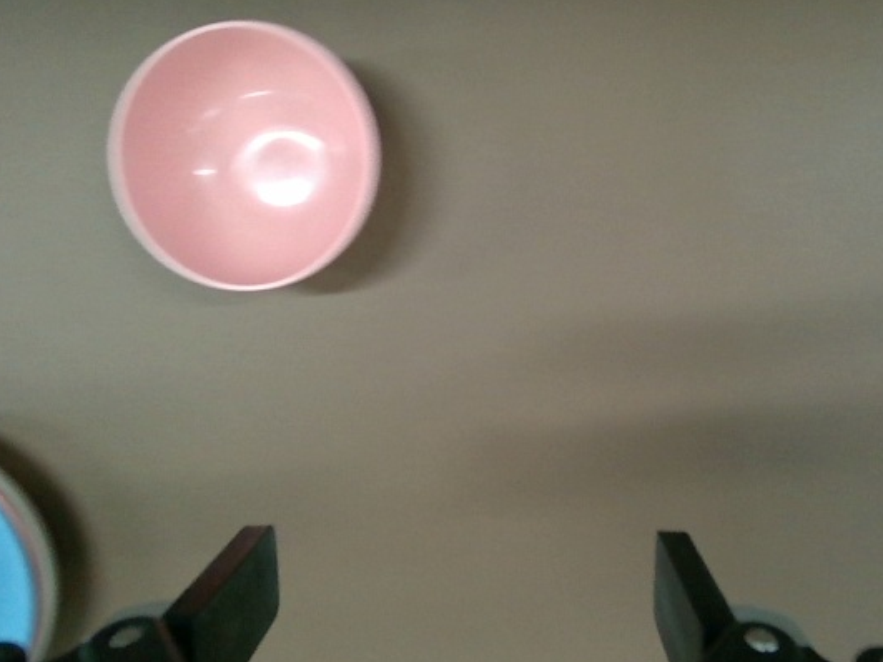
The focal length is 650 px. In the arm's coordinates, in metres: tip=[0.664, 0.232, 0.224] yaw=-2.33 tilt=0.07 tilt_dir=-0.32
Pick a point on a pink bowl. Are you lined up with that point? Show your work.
Pink bowl: pixel (246, 152)
Spot straight below the gripper: (504, 390)
Error right in the picture ≈ -0.147 m
Error up in the picture ≈ 0.143 m
Picture right, in the arm's axes = (cos(yaw), sin(yaw)) = (cos(-2.33), sin(-2.33)) = (-0.688, -0.725)
Picture up, in the arm's axes = (-sin(yaw), cos(yaw)) = (0.725, -0.688)
Move = error right * picture right + error up * picture up = -0.147 * (-0.688, -0.725) + 0.143 * (0.725, -0.688) = (0.205, 0.008) m
Target = tip + move = (0.664, 0.232) + (0.205, 0.008) = (0.869, 0.240) m
Length of the move = sqrt(0.205^2 + 0.008^2) = 0.205 m
Lined up (within 0.02 m)? 0.205 >= 0.02, so no
